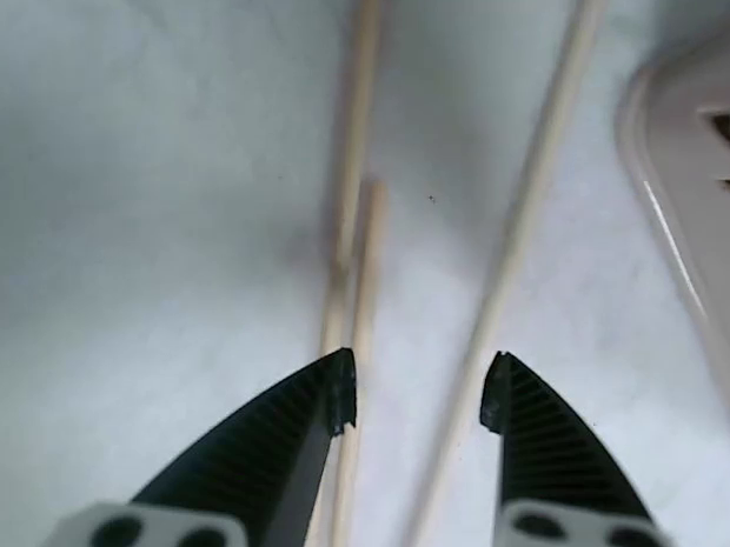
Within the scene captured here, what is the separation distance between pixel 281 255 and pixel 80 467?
0.293 ft

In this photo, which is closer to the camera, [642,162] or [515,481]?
[515,481]

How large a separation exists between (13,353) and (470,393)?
137 millimetres

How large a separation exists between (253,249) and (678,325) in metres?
0.146

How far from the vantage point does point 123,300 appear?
0.155 metres

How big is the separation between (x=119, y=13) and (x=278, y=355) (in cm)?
10.3

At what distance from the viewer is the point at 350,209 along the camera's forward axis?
0.157 metres

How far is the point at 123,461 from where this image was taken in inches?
6.51

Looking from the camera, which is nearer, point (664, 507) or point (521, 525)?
point (521, 525)

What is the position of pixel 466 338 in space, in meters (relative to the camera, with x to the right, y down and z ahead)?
(0.033, 0.021, 0.171)

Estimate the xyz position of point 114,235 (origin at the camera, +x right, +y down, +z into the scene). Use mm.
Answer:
(-70, -11, 151)

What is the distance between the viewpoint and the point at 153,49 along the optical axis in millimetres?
142

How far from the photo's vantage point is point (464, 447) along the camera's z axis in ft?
0.585

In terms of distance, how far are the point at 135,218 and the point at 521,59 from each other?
0.119 metres

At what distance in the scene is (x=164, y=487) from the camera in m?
0.086

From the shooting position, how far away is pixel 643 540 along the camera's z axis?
0.241ft

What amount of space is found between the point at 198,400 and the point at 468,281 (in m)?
0.091

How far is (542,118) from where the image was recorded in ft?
0.520

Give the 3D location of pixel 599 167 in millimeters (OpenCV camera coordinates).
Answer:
(74, -33, 165)

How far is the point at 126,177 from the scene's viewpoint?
148 mm

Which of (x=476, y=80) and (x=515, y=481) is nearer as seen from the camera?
(x=515, y=481)
